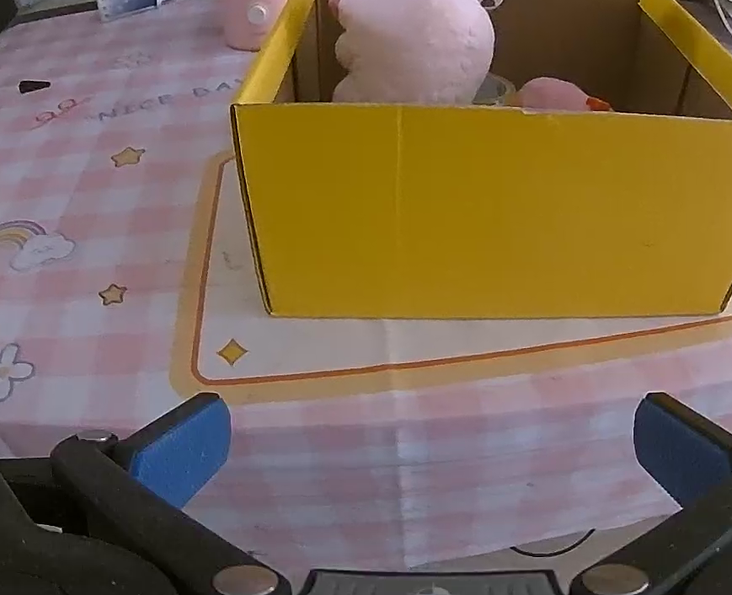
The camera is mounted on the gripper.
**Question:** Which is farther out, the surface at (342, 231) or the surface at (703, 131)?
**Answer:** surface at (342, 231)

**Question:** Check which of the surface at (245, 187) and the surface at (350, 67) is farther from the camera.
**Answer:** surface at (350, 67)

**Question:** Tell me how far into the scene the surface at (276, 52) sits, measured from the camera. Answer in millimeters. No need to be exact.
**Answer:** 285

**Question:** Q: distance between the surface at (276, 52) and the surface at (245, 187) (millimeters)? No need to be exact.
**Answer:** 76

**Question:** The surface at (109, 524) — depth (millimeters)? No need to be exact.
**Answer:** 71

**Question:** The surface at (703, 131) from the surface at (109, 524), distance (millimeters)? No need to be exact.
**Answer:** 245

